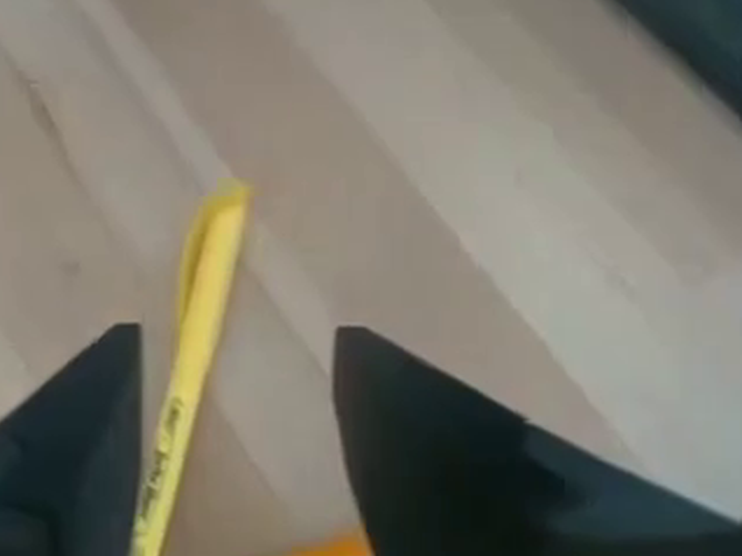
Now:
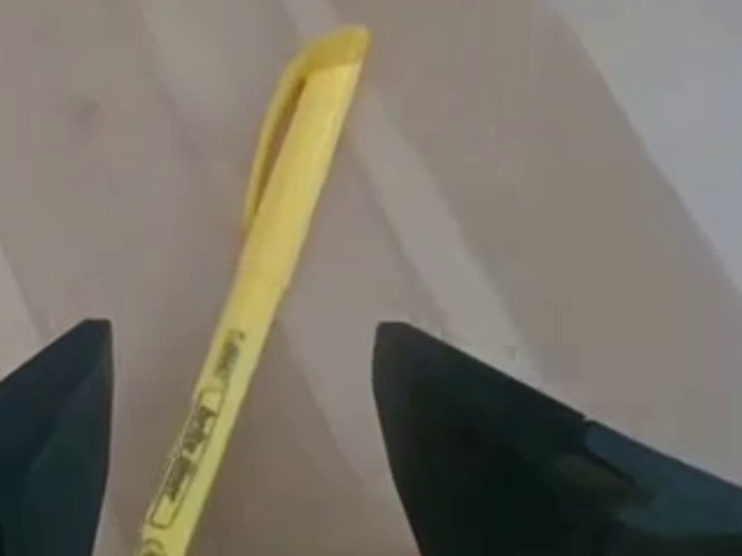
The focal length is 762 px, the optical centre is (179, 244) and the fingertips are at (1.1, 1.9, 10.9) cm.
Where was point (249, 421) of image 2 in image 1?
[193, 459]
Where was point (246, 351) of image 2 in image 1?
[184, 412]
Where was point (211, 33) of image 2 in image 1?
[144, 200]
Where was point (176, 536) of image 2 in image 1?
[151, 540]
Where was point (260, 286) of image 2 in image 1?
[191, 367]
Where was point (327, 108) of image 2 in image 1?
[226, 240]
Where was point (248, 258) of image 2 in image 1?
[182, 349]
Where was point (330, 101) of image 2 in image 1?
[228, 235]
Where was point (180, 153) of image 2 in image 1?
[131, 285]
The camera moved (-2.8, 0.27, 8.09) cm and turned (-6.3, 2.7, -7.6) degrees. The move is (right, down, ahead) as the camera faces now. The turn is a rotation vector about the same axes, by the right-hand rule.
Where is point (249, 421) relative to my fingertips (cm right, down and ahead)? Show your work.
Match in image 1: (193, 459)
Lens distortion: small
Without the rotation = (193, 459) rotated by (6.3, -2.7, 7.6) degrees = (135, 369)
Parallax in x = 135 - 249 = -114 px
Pixels from centre = 135 - 179 = -44 px
Depth = (focal length * move right - pixels from centre * move ahead) / parallax = (762 * (-2.8) - (-44) * 8.09) / (-114) = (-2133.6 - (-355.96)) / (-114) = -1777.64 / (-114) = 15.6 cm
Right of the camera = (x - centre x) * depth / focal length = (249 - 179) * 15.6 / 762 = 1.4 cm
Down from the camera = (y - centre y) * depth / focal length = (421 - 244) * 15.6 / 762 = 3.6 cm
From the fingertips = (right, down, depth) - fingertips = (1.4, 3.6, 15.6) - (1.1, 1.9, 10.9) = (0.3, 1.7, 4.7) cm
Is that point where the fingertips would close? no
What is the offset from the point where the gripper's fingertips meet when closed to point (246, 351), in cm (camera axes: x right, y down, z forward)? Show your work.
Match in image 1: (184, 412)
Lens distortion: small
Without the rotation = (184, 412) rotated by (6.3, -2.7, 7.6) degrees = (132, 323)
Parallax in x = 132 - 246 = -114 px
Pixels from centre = 132 - 179 = -47 px
Depth = (focal length * move right - pixels from centre * move ahead) / parallax = (762 * (-2.8) - (-47) * 8.09) / (-114) = (-2133.6 - (-380.23)) / (-114) = -1753.37 / (-114) = 15.4 cm
Right of the camera = (x - centre x) * depth / focal length = (246 - 179) * 15.4 / 762 = 1.4 cm
Down from the camera = (y - centre y) * depth / focal length = (351 - 244) * 15.4 / 762 = 2.2 cm
From the fingertips = (right, down, depth) - fingertips = (1.4, 2.2, 15.4) - (1.1, 1.9, 10.9) = (0.3, 0.3, 4.5) cm
Is that point where the fingertips would close? no
